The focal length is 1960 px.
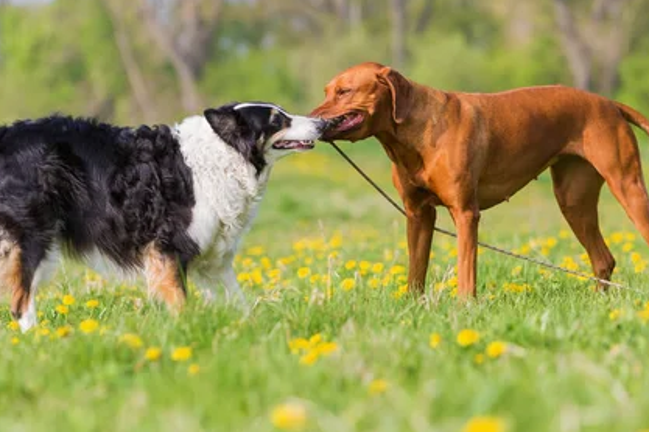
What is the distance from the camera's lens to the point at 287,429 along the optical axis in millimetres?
4727

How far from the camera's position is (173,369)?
21.2 feet

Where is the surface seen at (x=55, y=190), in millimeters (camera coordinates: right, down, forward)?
(-1406, -134, 10224)

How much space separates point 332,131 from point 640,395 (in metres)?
5.17

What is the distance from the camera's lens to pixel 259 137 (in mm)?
10712

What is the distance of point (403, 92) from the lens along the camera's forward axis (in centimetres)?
1006

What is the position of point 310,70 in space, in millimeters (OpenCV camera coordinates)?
(-549, -5692, 76841)

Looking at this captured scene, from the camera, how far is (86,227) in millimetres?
10490

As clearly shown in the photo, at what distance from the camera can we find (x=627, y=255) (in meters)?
15.0

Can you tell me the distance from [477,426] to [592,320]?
10.3 ft

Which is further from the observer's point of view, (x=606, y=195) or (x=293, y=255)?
(x=606, y=195)

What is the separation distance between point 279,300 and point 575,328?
191 cm

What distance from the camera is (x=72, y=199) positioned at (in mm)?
10396

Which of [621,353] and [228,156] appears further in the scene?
[228,156]

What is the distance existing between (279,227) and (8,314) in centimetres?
1651

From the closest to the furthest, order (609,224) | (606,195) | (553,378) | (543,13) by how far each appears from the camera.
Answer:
(553,378), (609,224), (606,195), (543,13)

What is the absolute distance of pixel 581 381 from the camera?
5.33m

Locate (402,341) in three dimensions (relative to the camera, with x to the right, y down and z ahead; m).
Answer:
(0.27, 0.43, 6.76)

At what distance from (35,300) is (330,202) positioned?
2125 centimetres

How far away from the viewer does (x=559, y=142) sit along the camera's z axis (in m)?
11.2

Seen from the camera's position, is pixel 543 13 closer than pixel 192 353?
No

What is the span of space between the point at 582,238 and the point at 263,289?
2112 mm

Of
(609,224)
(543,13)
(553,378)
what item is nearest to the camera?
(553,378)
